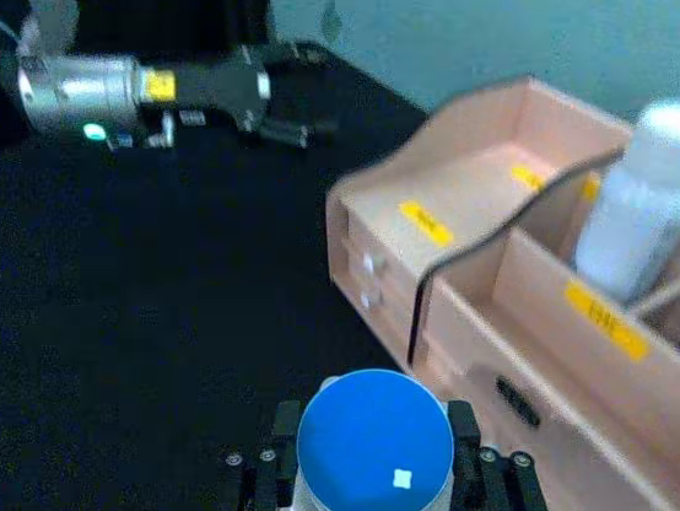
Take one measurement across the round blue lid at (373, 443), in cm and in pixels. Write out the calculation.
True size ≈ 4.7 cm
Edges: (297, 443), (452, 443)
Size in pixels = 452 - 297 = 155 px
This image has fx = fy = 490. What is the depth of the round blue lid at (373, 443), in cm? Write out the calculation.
Distance from the camera = focal length × true size / size in pixels = 490 × 4.7 / 155 = 14.9 cm
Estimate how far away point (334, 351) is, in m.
0.355
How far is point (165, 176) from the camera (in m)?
0.522
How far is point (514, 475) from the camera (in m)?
0.133
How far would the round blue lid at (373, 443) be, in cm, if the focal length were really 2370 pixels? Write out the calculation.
Distance from the camera = focal length × true size / size in pixels = 2370 × 4.7 / 155 = 71.9 cm
